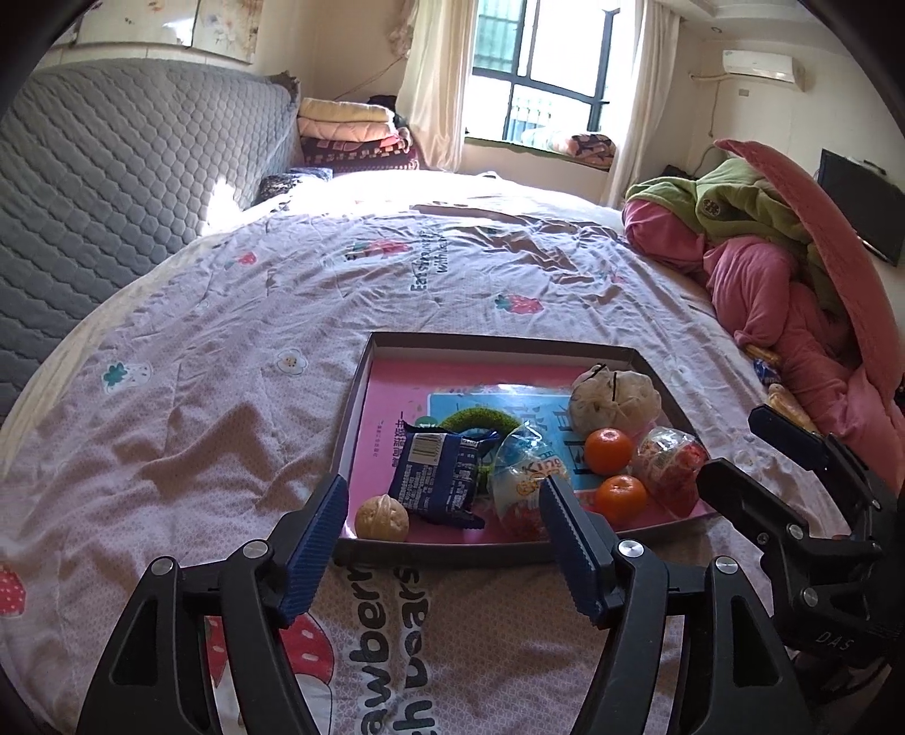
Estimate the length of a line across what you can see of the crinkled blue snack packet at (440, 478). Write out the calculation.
Real size ≈ 5.9 cm
Edges: (433, 522), (449, 431)
Size in the image = √((449 - 433)² + (522 - 431)²) = 92 px
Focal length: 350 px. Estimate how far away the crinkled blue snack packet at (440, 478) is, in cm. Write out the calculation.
Depth = focal length · real size / size in the image = 350 · 5.9 / 92 = 22.4 cm
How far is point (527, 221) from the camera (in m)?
0.797
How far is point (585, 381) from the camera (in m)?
0.295
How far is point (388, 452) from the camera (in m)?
0.265
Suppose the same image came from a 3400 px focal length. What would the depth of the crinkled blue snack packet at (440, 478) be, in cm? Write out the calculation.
Depth = focal length · real size / size in the image = 3400 · 5.9 / 92 = 218.0 cm
